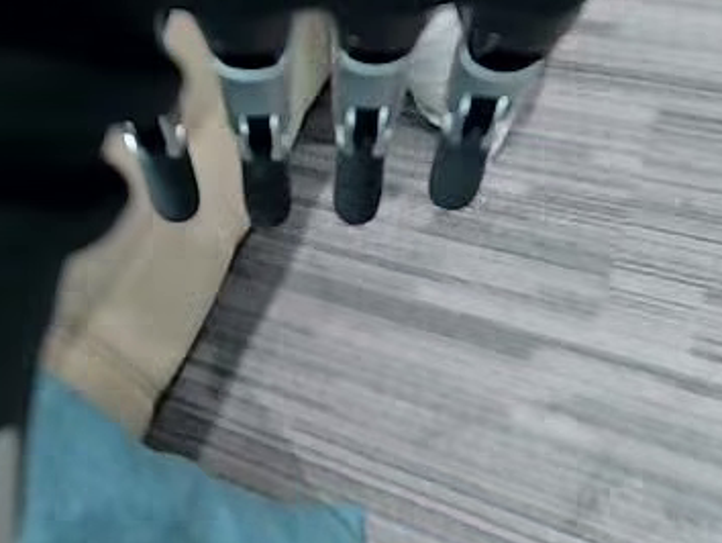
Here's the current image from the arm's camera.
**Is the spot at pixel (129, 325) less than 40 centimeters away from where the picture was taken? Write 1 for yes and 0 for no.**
0

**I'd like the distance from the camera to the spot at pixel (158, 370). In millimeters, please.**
Its depth is about 698 millimeters.

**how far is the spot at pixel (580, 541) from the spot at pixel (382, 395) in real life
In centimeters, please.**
About 23.1 centimeters, straight-line.

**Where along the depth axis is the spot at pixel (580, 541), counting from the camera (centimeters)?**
58.2 centimeters, roughly.

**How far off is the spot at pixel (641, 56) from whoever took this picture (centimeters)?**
Roughly 87.6 centimeters from the viewpoint.

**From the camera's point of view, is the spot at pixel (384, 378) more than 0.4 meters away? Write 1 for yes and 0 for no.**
1

